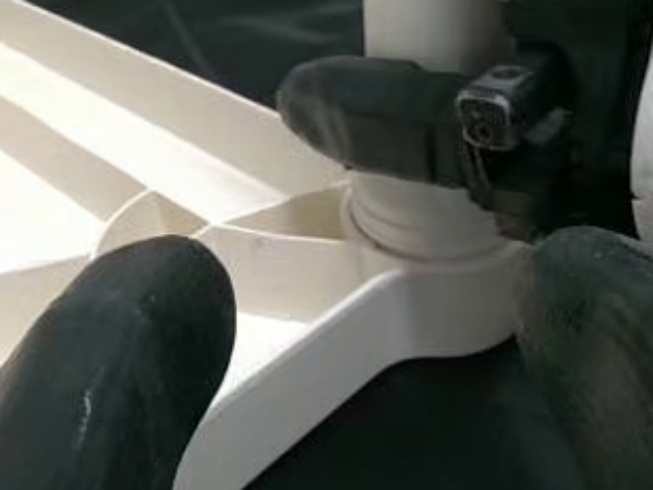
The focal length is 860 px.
**Depth order question: does the spot at [451, 81] come after the spot at [271, 47] going away from the camera? Yes or no?**
no

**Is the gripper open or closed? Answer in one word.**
Open

**Work out how far the spot at [129, 313] is from the camera's viewpoint. No need to be exact.**
around 8 cm

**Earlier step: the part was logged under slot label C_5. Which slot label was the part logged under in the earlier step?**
The part was logged under slot label C_5.

**So how far away from us is the spot at [301, 440] in this picture? No need to be exact.**
around 21 cm

**Give me the depth of the spot seen at [427, 292]. No need to be exact.**
around 21 cm

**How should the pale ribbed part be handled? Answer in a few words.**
Grip it firmly but gently

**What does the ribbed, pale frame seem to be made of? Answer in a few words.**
White or cream plastic

